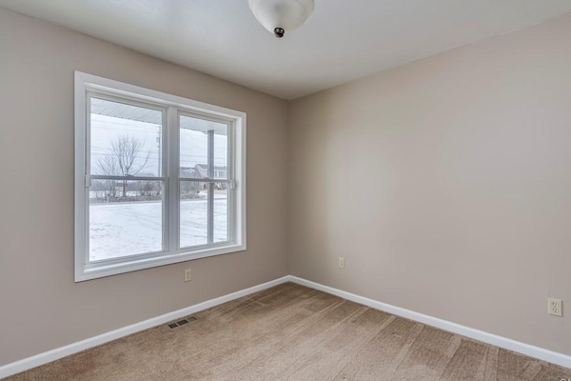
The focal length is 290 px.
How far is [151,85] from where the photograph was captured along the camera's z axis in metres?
2.65

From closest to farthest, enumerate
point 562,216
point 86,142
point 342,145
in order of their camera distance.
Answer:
point 562,216, point 86,142, point 342,145

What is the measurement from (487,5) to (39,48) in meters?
3.10

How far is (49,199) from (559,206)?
3.65 m

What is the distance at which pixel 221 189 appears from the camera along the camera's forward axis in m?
3.35

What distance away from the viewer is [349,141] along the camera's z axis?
10.5ft

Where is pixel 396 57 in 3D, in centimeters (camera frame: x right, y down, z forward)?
(102, -121, 260)

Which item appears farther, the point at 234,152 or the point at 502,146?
the point at 234,152

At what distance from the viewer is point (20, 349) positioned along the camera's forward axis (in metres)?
2.01

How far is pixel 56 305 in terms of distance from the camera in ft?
7.10

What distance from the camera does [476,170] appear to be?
91.2 inches

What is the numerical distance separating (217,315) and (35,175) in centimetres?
189

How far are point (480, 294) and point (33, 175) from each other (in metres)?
3.52

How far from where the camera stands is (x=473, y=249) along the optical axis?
2342 mm

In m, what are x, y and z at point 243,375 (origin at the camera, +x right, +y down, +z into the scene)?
(-0.28, 1.24, 1.93)

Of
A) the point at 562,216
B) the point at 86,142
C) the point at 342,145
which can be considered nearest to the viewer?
the point at 562,216

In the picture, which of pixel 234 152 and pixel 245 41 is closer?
pixel 245 41

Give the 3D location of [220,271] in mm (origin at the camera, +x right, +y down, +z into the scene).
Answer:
(-710, 892, 3161)

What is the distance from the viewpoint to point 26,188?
2048mm

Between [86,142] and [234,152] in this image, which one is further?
[234,152]

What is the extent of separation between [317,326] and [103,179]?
7.42 ft

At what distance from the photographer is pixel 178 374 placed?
1.95 m

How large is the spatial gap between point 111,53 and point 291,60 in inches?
59.7
